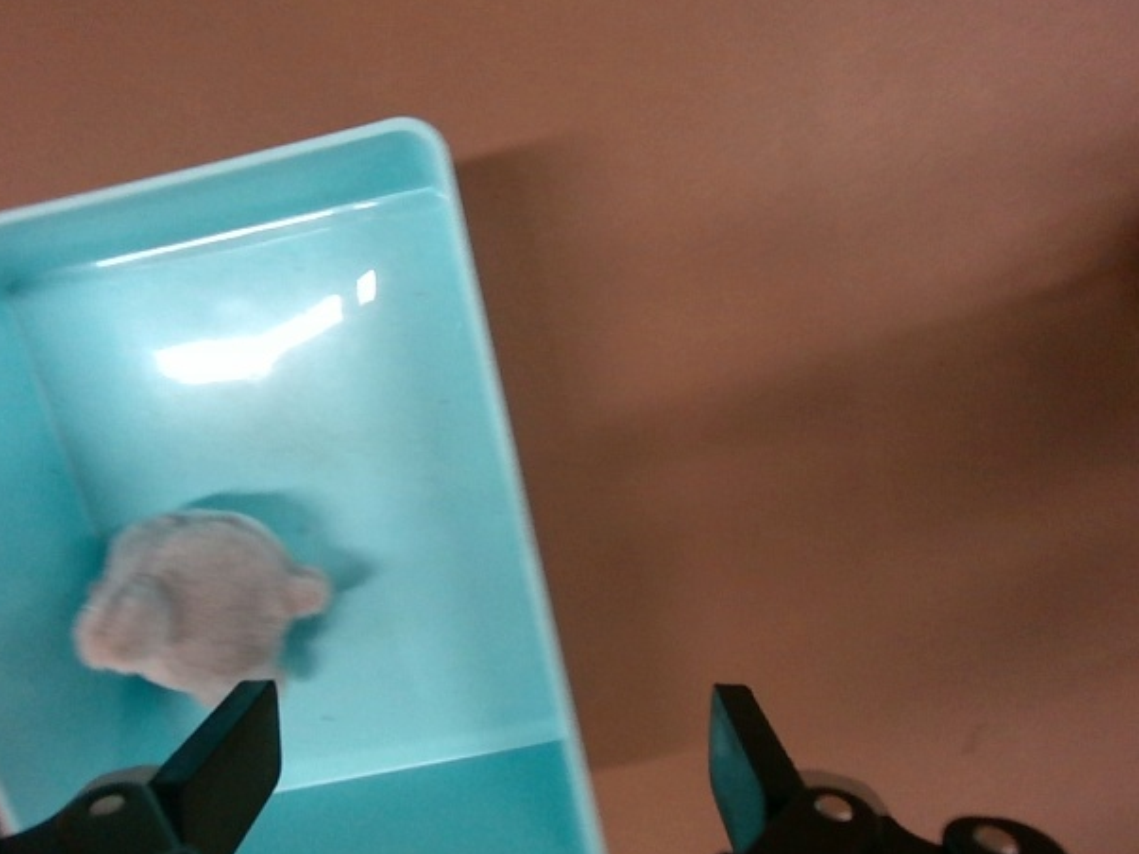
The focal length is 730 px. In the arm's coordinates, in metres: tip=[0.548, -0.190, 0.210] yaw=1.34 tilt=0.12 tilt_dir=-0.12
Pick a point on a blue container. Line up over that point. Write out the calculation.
Blue container: at (499, 535)
Going straight down, the gripper lands at: (514, 484)
Gap right in the image: about -0.009 m
Gap up in the image: about -0.028 m
Image right, in the arm's axes = (cos(yaw), sin(yaw)) = (cos(1.34), sin(1.34)) = (0.229, 0.973)
Image up, in the arm's axes = (-sin(yaw), cos(yaw)) = (-0.973, 0.229)
Move = gap right * image right + gap up * image up = -0.009 * (0.229, 0.973) + (-0.028) * (-0.973, 0.229) = (0.025, -0.015) m
Target = tip + move = (0.548, -0.190) + (0.025, -0.015) = (0.573, -0.205) m
Distance to move = sqrt(0.025^2 + (-0.015)^2) = 0.029 m
Lined up before the move (within 0.02 m)? 0.029 >= 0.02, so no
